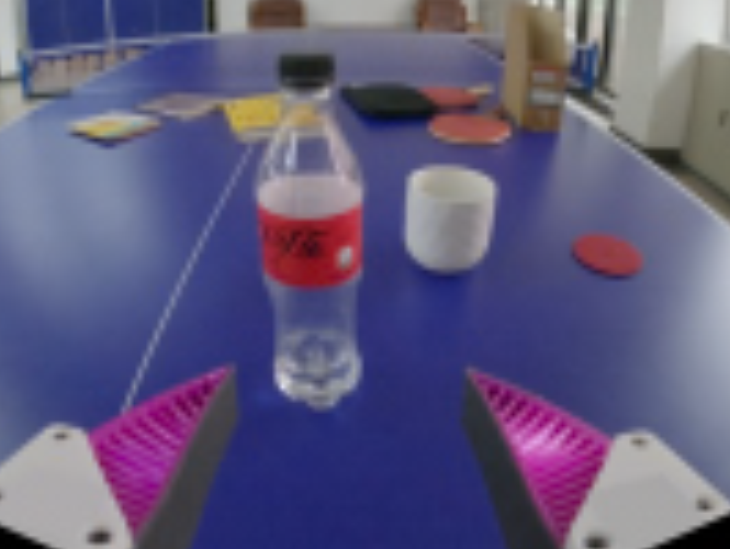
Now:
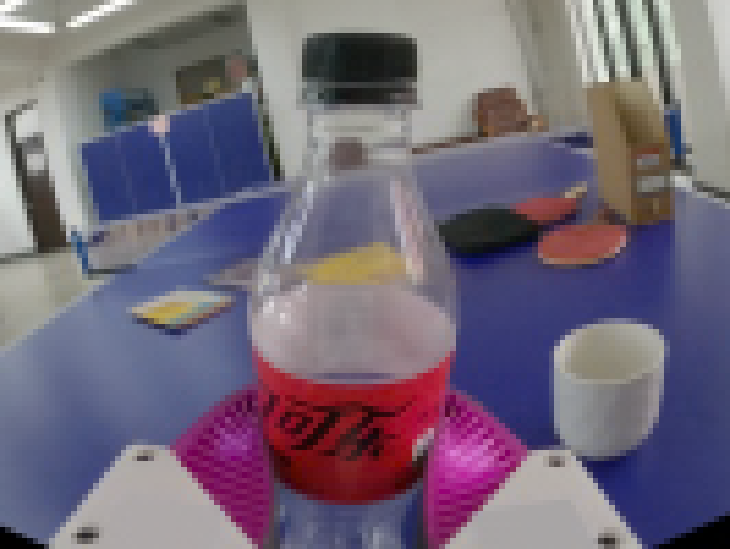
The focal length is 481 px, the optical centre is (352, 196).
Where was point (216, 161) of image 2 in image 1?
[155, 5]
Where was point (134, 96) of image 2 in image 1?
out of view
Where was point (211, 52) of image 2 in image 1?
out of view
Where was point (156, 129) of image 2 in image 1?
out of view
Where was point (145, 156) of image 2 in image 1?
out of view
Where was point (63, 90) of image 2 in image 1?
out of view
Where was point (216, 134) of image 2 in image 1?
out of view
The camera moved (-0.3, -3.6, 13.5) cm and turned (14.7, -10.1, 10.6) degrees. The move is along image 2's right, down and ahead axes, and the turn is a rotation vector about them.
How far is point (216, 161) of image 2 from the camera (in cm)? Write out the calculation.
In image 1: (155, 5)
Lens distortion: too large to triangulate
Estimated depth: about 656.3 cm
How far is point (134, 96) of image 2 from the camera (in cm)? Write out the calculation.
In image 1: out of view, so can't triangulate
Estimated depth: about 837.0 cm
